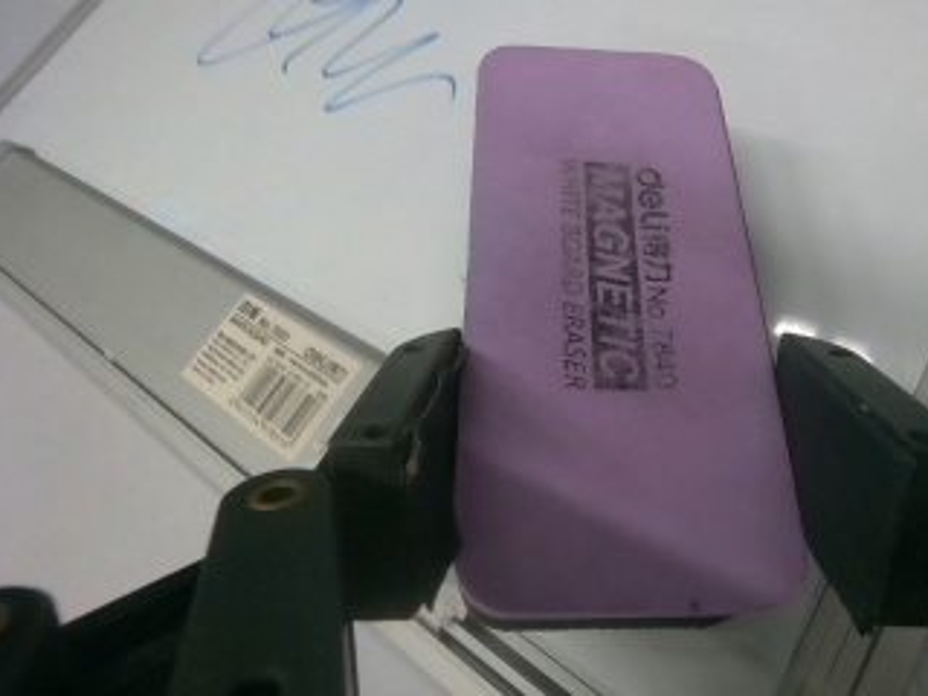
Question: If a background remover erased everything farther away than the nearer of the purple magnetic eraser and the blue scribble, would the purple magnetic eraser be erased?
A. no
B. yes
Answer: A.

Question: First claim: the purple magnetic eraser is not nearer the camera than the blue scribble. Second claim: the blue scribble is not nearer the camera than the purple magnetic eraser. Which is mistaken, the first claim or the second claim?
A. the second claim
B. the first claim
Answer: B.

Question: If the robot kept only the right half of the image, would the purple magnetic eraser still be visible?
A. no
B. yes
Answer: B.

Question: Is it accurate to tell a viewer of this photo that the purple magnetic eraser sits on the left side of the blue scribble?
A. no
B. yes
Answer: A.

